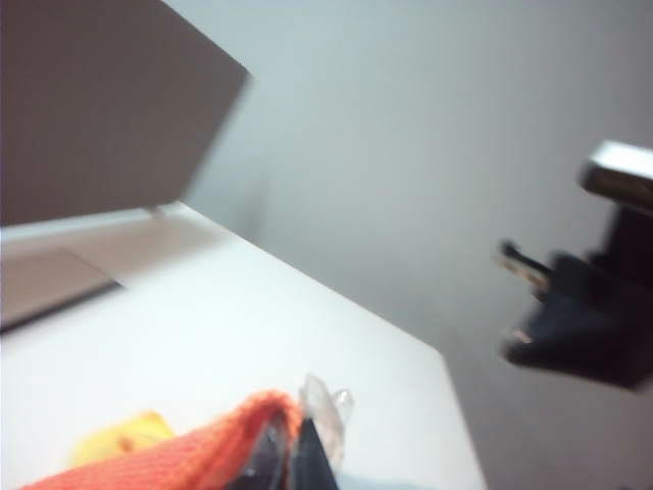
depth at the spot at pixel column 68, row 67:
48cm
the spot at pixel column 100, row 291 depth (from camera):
57cm
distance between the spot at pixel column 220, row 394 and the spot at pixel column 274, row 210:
84cm
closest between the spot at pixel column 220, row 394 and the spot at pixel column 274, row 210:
The spot at pixel column 220, row 394
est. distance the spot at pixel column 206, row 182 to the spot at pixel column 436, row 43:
72cm
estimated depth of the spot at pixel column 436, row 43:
115cm
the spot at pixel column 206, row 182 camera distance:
133cm
